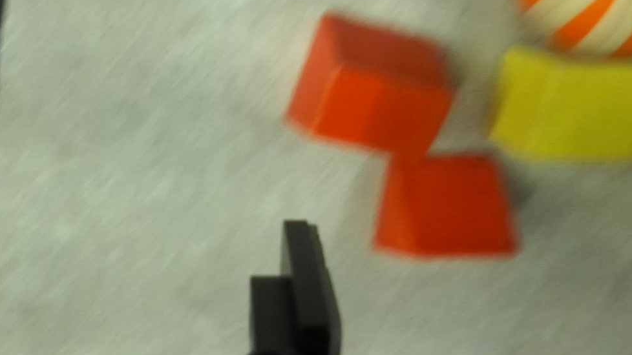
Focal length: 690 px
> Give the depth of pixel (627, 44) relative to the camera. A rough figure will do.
0.20 m
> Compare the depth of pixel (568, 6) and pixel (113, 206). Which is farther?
pixel (113, 206)
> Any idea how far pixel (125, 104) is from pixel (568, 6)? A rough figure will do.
0.14 m
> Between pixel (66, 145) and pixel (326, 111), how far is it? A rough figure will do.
0.09 m
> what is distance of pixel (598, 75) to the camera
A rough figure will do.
0.22 m
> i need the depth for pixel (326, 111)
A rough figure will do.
0.21 m
